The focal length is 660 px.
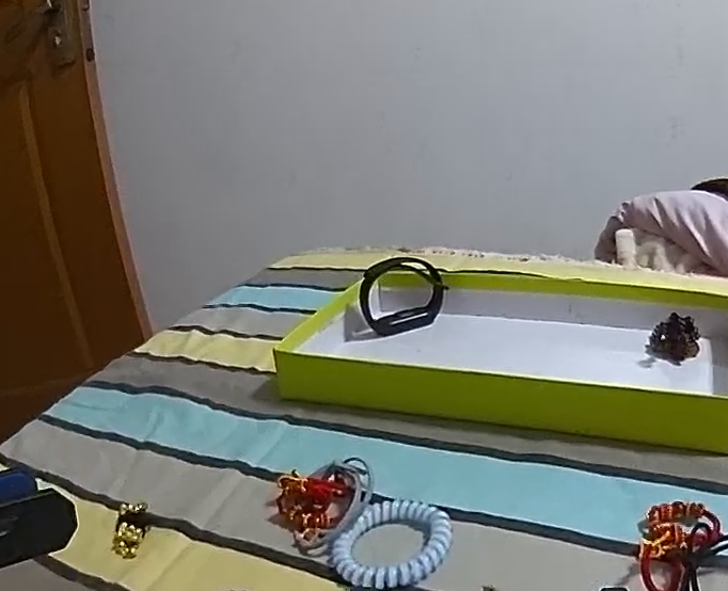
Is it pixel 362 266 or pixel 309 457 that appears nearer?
pixel 309 457

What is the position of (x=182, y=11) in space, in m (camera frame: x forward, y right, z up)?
(1.344, -0.422, 0.649)

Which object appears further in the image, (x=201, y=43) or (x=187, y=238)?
(x=187, y=238)

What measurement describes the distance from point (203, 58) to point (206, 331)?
40.60 inches

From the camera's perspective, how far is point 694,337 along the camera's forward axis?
0.385 m

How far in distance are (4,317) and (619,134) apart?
4.612 ft

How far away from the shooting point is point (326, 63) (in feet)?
4.573

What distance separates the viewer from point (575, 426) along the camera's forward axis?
32.7 cm

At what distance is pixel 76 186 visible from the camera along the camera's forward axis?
44.28 inches

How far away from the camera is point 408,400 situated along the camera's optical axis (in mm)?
371

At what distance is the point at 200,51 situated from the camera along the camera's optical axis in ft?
4.519

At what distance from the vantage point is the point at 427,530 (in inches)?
11.02

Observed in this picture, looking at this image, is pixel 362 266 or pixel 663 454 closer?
pixel 663 454

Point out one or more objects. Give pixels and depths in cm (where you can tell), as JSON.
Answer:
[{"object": "lime green tray", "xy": [489, 400], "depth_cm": 34.5}, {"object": "black hair tie", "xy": [724, 581]}, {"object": "blue coil tie", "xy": [390, 546]}]

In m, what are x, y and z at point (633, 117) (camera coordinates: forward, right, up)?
(1.425, 0.607, 0.445)

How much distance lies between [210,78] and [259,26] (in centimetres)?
15.5

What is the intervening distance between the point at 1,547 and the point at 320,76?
53.60 inches

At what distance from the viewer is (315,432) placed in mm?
374
